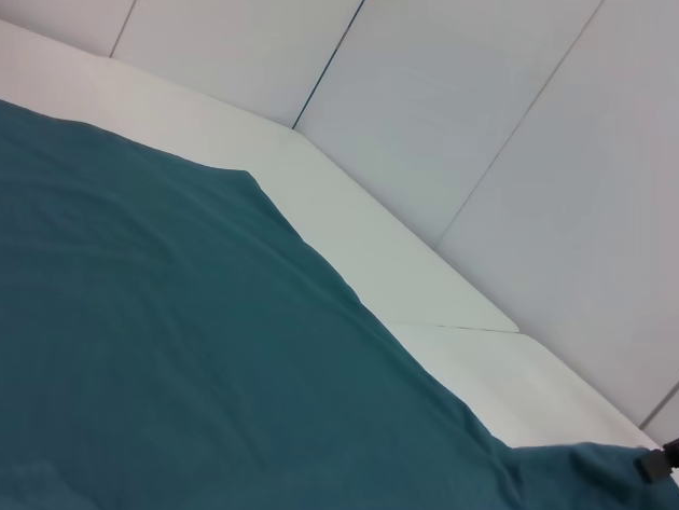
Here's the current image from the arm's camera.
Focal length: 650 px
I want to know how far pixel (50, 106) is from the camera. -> Pixel (50, 106) sits about 64.9 centimetres away.
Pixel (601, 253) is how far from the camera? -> It's about 85.3 centimetres away.
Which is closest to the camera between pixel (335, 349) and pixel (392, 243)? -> It looks like pixel (335, 349) is nearer.
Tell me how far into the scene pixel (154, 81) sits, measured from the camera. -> Pixel (154, 81) sits about 94.1 centimetres away.
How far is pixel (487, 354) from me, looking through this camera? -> 72.9 centimetres or so.
